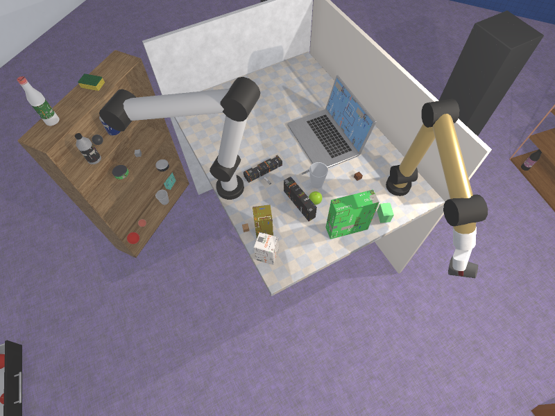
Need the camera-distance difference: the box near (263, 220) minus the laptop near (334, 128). Around -47 centimeters
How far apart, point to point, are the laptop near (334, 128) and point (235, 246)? Around 111 centimeters
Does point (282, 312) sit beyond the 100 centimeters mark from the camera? Yes
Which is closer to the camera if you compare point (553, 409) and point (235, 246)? Point (553, 409)
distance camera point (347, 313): Around 231 centimeters
